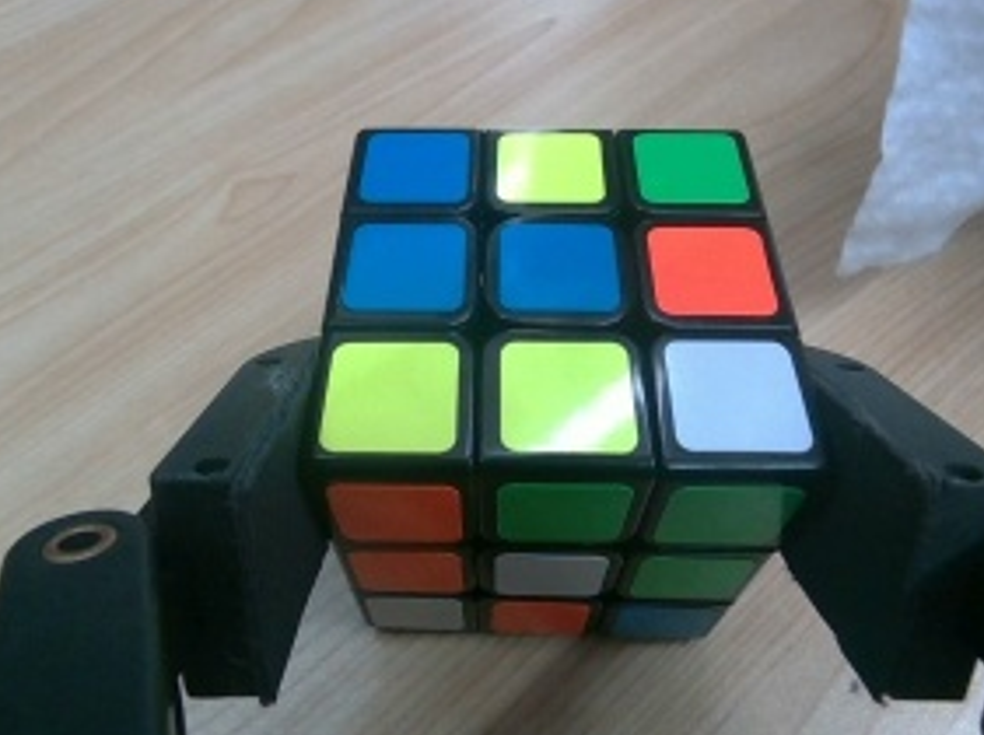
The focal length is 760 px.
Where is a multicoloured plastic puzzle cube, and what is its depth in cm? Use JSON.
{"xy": [565, 460], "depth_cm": 7.2}
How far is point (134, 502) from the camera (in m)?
0.143
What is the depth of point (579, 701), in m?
0.121
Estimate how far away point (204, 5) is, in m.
0.229
